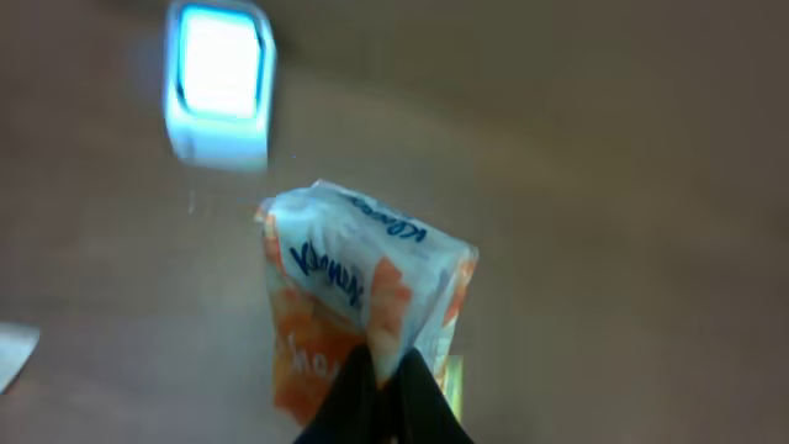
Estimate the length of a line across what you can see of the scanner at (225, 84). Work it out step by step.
Real span ≈ 9.3 cm
Opposite edges: (165, 82), (273, 86)
Span in pixels = sqrt((273 - 165)^2 + (86 - 82)^2) = 108 px
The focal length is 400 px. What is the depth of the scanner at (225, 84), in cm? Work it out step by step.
Depth = focal length * real span / span in pixels = 400 * 9.3 / 108 = 34.4 cm
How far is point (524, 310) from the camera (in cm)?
43.7
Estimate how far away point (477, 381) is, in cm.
40.6
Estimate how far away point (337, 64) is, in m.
0.466
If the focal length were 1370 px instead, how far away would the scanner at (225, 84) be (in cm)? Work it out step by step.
Depth = focal length * real span / span in pixels = 1370 * 9.3 / 108 = 118.0 cm
